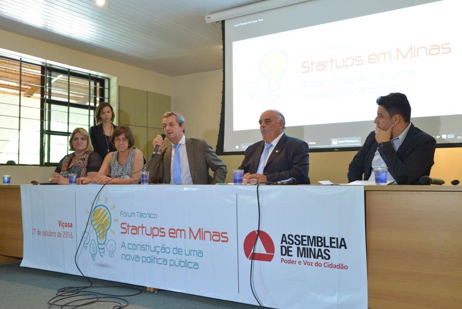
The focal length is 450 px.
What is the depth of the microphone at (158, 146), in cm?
381.5
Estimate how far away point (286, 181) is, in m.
2.872
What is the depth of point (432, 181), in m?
2.391
